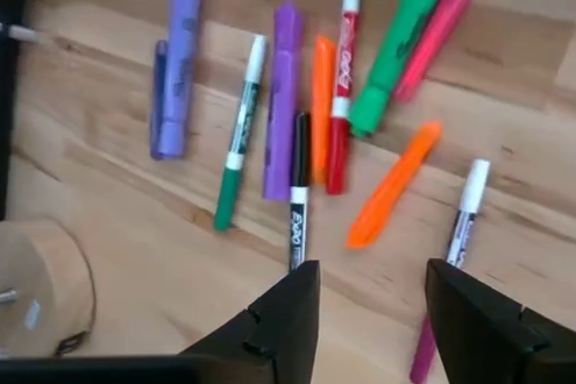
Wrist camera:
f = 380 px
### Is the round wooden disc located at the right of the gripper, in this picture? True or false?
False.

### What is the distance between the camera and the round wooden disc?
About 33.6 centimetres.

